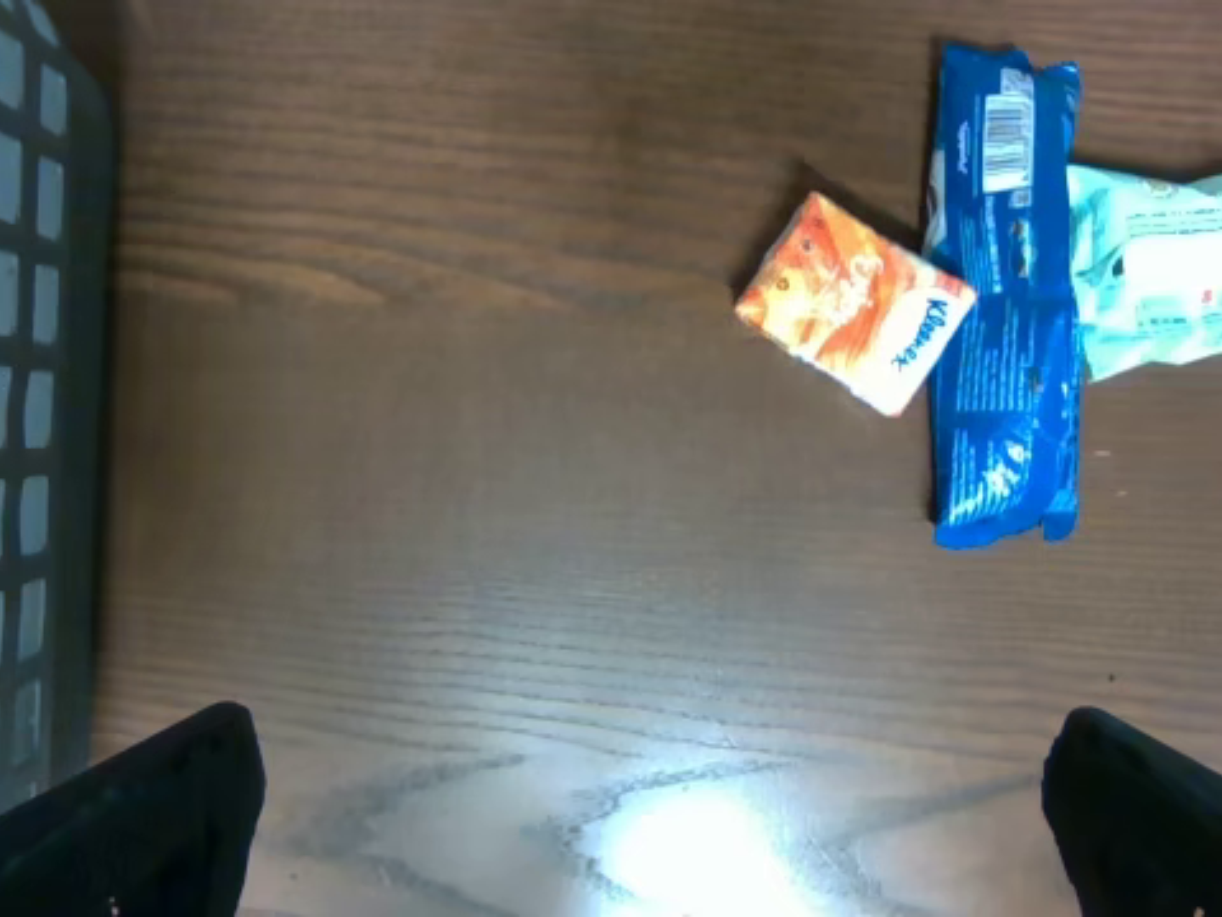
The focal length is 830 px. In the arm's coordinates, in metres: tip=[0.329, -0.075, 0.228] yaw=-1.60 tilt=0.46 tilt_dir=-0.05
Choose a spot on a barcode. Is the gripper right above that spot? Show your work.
Barcode: at (1006, 115)
Spot straight below the gripper: (638, 550)
Offset right in the picture ≈ 0.131 m
Offset up in the picture ≈ 0.161 m
Picture right, in the arm's axes = (cos(yaw), sin(yaw)) = (cos(-1.60), sin(-1.60)) = (-0.029, -1.000)
Picture up, in the arm's axes = (-sin(yaw), cos(yaw)) = (1.000, -0.029)
Move = offset right × picture right + offset up × picture up = 0.131 × (-0.029, -1.000) + 0.161 × (1.000, -0.029) = (0.157, -0.136) m
Target = tip + move = (0.329, -0.075) + (0.157, -0.136) = (0.486, -0.211) m
Distance to move = √(0.157² + (-0.136)²) = 0.208 m
Lined up (within 0.02 m)? 0.208 ≥ 0.02, so no
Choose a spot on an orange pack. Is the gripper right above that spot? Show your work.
Orange pack: at (849, 296)
Spot straight below the gripper: (638, 550)
Offset right in the picture ≈ 0.075 m
Offset up in the picture ≈ 0.095 m
Picture right, in the arm's axes = (cos(yaw), sin(yaw)) = (cos(-1.60), sin(-1.60)) = (-0.029, -1.000)
Picture up, in the arm's axes = (-sin(yaw), cos(yaw)) = (1.000, -0.029)
Move = offset right × picture right + offset up × picture up = 0.075 × (-0.029, -1.000) + 0.095 × (1.000, -0.029) = (0.093, -0.078) m
Target = tip + move = (0.329, -0.075) + (0.093, -0.078) = (0.422, -0.153) m
Distance to move = √(0.093² + (-0.078)²) = 0.121 m
Lined up (within 0.02 m)? 0.121 ≥ 0.02, so no
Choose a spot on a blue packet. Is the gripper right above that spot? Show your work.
Blue packet: at (1006, 380)
Spot straight below the gripper: (638, 550)
Offset right in the picture ≈ 0.132 m
Offset up in the picture ≈ 0.065 m
Picture right, in the arm's axes = (cos(yaw), sin(yaw)) = (cos(-1.60), sin(-1.60)) = (-0.029, -1.000)
Picture up, in the arm's axes = (-sin(yaw), cos(yaw)) = (1.000, -0.029)
Move = offset right × picture right + offset up × picture up = 0.132 × (-0.029, -1.000) + 0.065 × (1.000, -0.029) = (0.061, -0.134) m
Target = tip + move = (0.329, -0.075) + (0.061, -0.134) = (0.390, -0.209) m
Distance to move = √(0.061² + (-0.134)²) = 0.147 m
Lined up (within 0.02 m)? 0.147 ≥ 0.02, so no
